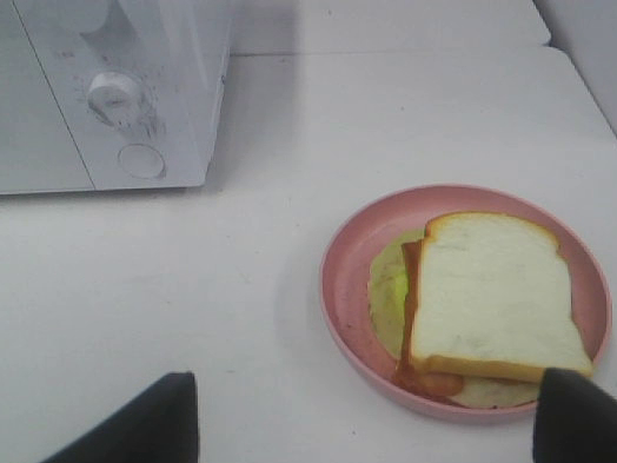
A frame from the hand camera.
[request] In this picture, the round button seen at (140, 159) is left of the gripper or right?
[reply] left
[request] Sideways and up-down adjustment to point the claw at the microwave seen at (106, 87)? (in millimetres) Digits only. Use signs: + is left and down.
[reply] (177, -37)
[request] How deep is the round button seen at (140, 159) relative to the fingertips, in the gripper's pointing direction? (in millimetres) Digits only.
[reply] 386
